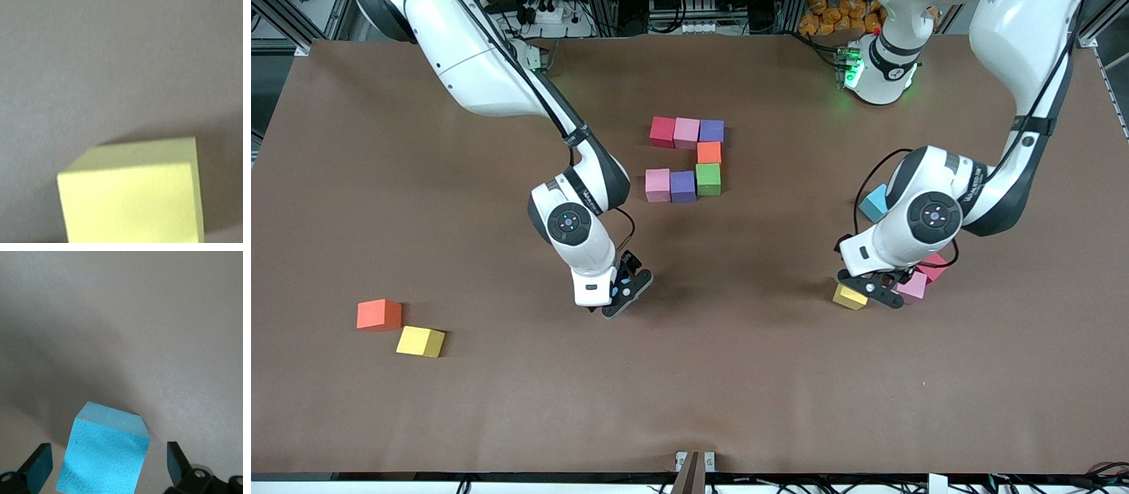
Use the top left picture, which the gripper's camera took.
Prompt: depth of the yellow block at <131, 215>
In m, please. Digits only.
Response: 0.215

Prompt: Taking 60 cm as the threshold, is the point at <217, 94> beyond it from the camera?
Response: No.

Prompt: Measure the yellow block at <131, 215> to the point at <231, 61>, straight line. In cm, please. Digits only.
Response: 10.3

